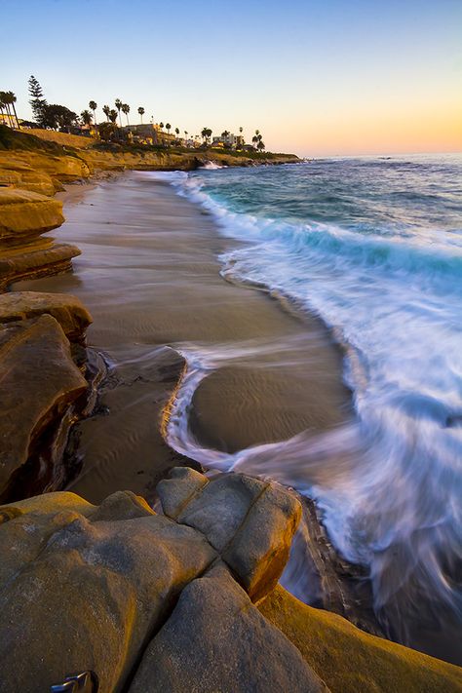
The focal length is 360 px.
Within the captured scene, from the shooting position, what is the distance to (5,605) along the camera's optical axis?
1167 millimetres

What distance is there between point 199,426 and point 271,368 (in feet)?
4.67

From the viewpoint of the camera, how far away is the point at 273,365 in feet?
15.6

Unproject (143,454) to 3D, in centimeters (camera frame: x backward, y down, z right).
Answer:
(-316, 95, -77)

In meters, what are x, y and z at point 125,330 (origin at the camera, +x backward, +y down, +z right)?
(-5.35, -0.23, -1.57)

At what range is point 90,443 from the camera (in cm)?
322

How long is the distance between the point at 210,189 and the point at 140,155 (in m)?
50.5

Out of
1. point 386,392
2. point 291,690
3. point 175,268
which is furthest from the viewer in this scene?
point 175,268

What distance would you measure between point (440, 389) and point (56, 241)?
28.8 feet

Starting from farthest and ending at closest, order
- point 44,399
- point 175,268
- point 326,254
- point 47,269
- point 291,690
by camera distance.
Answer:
point 326,254 > point 175,268 > point 47,269 > point 44,399 > point 291,690

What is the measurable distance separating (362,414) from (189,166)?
84.0 meters

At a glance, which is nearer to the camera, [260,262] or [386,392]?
[386,392]

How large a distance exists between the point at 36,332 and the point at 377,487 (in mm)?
3540

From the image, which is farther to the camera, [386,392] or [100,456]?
[386,392]

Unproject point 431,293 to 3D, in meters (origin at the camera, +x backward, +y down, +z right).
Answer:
(-7.47, -1.09, 4.15)

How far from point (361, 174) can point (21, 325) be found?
4503 centimetres

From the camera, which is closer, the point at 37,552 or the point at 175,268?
the point at 37,552

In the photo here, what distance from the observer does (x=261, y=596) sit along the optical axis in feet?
5.40

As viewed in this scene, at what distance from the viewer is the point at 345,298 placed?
7.45 meters

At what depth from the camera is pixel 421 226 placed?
12.5 meters

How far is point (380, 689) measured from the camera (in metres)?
1.43

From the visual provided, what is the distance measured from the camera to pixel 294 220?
1500 cm

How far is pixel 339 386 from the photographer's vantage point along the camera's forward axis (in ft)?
14.6
